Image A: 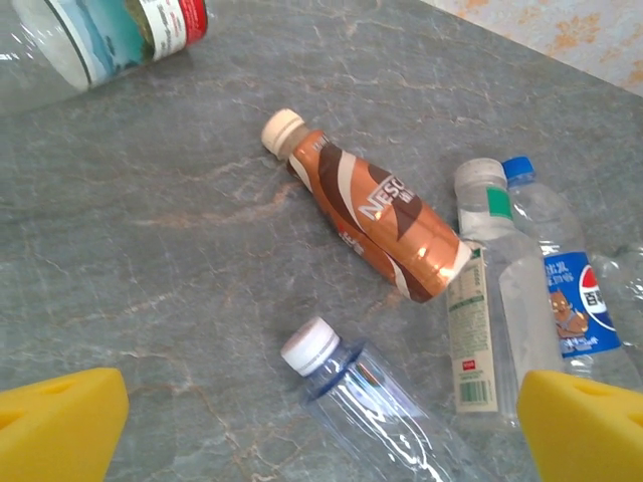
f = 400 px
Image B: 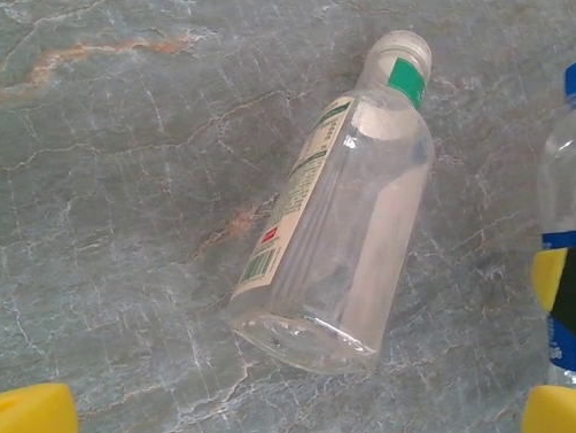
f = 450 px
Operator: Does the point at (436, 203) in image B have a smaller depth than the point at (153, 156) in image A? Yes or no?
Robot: no
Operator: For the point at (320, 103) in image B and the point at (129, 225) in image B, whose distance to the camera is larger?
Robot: point at (320, 103) in image B
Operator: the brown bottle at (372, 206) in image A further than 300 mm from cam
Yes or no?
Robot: no
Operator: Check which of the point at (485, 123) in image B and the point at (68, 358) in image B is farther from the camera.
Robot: point at (485, 123) in image B
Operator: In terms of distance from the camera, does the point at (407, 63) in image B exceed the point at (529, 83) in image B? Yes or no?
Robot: no
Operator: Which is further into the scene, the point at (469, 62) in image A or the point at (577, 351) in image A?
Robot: point at (469, 62) in image A
